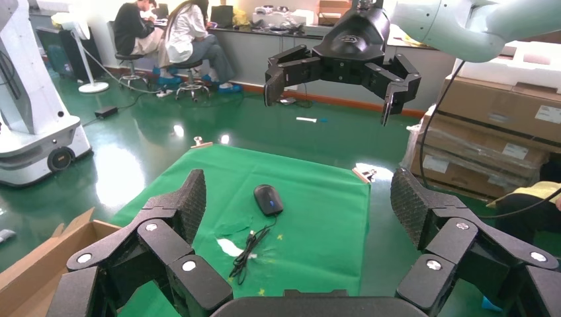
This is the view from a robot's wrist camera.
How far does the spot at (448, 148) lie from the point of view of this shot?
[A] 0.86 m [B] 2.82 m [C] 5.11 m [D] 1.55 m
D
I want to know how far the spot at (190, 116) is from the camera.
[A] 5.91 m [B] 2.61 m [C] 8.88 m [D] 3.93 m
B
Of the spot at (313, 279) and the spot at (112, 142), which lies nearer to the camera?
[A] the spot at (313, 279) [B] the spot at (112, 142)
A
Does the spot at (280, 43) appear closer to the camera than the spot at (476, 120) in this picture?
[A] No [B] Yes
A
Now find how far the spot at (476, 120) is from the spot at (112, 142).
[A] 6.91 m [B] 4.04 m [C] 2.36 m
C
